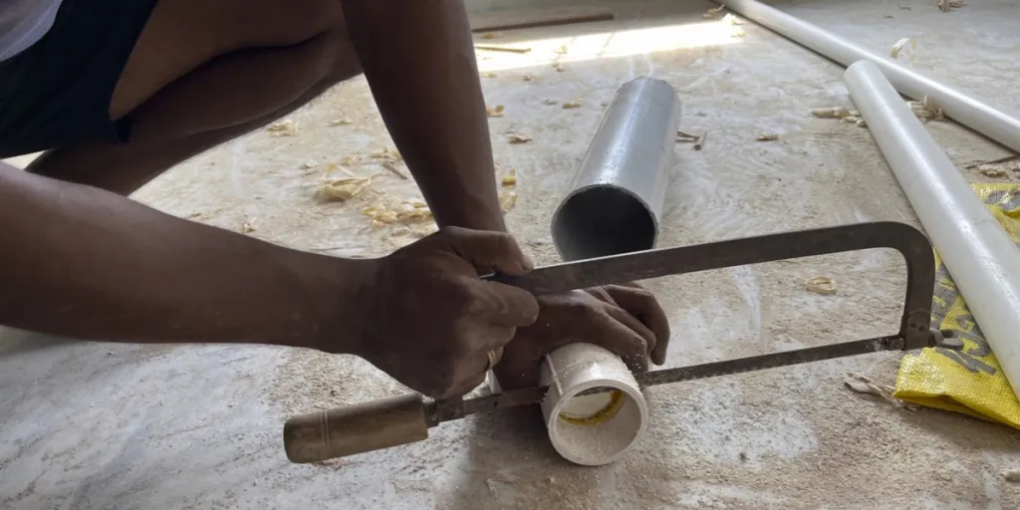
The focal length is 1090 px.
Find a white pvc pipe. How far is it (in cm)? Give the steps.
Pixel: (595, 412)
Opposite edges: (566, 345), (613, 460)
Apparent size = sqrt((613 - 566)^2 + (460 - 345)^2) = 124 px
True size: about 8.1 cm
Distance from the camera = focal length * true size / apparent size = 1090 * 8.1 / 124 = 71.2 cm
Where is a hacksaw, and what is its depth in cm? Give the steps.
Pixel: (636, 267)
Opposite edges: (284, 430), (931, 252)
Apparent size = sqrt((931 - 284)^2 + (430 - 252)^2) = 671 px
True size: about 40.9 cm
Distance from the camera = focal length * true size / apparent size = 1090 * 40.9 / 671 = 66.4 cm
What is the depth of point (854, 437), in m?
0.732
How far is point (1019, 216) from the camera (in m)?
0.974
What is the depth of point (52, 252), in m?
0.537
